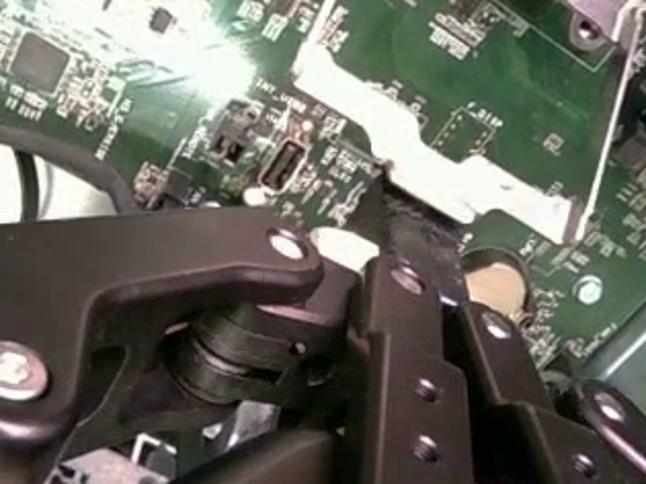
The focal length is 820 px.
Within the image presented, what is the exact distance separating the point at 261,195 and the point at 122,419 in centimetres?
10.0

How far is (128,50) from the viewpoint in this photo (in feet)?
0.614

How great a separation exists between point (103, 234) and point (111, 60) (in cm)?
10.2

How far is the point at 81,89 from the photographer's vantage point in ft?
0.629

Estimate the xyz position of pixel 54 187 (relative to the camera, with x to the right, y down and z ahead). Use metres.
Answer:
(-0.072, -0.014, 0.219)

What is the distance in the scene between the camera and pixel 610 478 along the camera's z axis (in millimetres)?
93

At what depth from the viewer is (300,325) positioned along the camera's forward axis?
0.371 ft

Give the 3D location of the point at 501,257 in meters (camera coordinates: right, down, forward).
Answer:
(0.046, 0.004, 0.208)

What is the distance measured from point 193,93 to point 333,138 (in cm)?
3.4

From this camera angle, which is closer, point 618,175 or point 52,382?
point 52,382

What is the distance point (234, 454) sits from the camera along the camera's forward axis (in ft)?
0.269

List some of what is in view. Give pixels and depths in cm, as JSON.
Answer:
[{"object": "cpu cover", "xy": [423, 119], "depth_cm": 19.4}]

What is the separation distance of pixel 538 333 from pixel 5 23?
154 mm

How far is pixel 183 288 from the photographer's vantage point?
9.6cm

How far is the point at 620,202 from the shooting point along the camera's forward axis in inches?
8.00

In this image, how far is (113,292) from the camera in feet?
0.289

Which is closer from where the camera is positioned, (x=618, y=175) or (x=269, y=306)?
(x=269, y=306)
